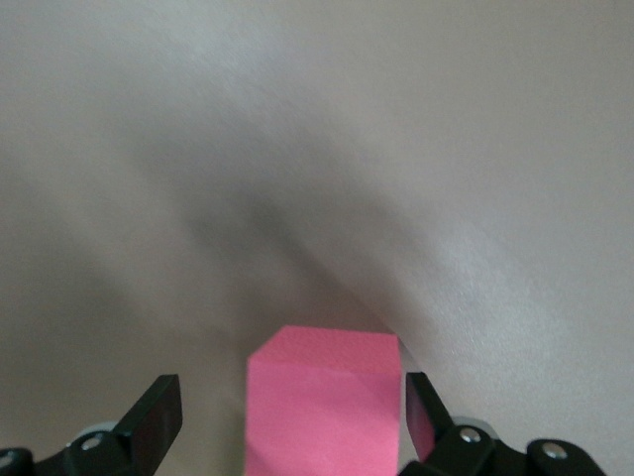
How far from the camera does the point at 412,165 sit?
0.20 meters

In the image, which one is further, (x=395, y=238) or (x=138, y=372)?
(x=138, y=372)

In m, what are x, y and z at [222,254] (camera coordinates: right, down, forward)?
(-0.054, 0.008, 0.213)

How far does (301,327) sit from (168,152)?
12.4 cm

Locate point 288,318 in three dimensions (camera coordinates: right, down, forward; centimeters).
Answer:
(-1.7, 4.3, 20.7)

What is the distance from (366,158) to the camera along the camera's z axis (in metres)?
0.20

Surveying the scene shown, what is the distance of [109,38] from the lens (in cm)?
22.5

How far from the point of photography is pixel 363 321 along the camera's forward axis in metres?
0.20

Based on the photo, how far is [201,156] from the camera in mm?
216

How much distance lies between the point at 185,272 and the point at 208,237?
0.02 meters

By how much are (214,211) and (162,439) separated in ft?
0.39

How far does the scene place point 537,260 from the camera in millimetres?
188

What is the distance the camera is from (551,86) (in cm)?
18.8

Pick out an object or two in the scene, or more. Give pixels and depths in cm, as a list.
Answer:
- cube [322,407]: 14.4 cm

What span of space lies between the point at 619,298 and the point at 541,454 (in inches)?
5.03

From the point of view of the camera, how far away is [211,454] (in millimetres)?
213

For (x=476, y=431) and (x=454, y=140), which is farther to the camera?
(x=454, y=140)

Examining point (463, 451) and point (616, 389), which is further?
point (616, 389)
